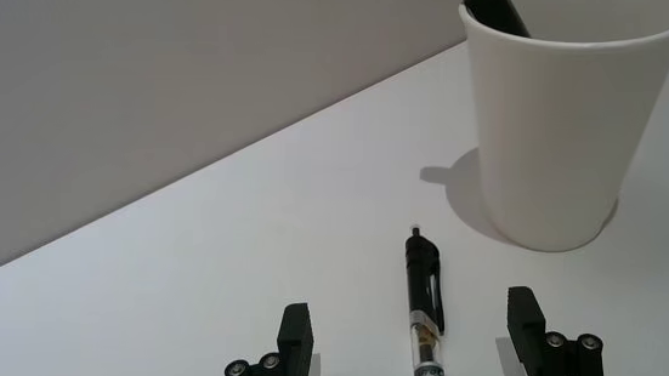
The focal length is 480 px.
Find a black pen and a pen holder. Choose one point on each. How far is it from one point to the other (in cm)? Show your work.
Black pen: pixel (424, 312), depth: about 19.6 cm
Pen holder: pixel (571, 112), depth: about 17.6 cm
Offset in the image plane: about 9.6 cm
Depth offset = 19.6 - 17.6 = 2.0 cm
Distance = sqrt(offset in the image plane^2 + depth offset^2) = sqrt(9.6^2 + 2.0^2) = 9.8 cm
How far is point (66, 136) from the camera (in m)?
0.256
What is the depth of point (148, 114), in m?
0.281
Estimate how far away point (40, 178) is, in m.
0.256
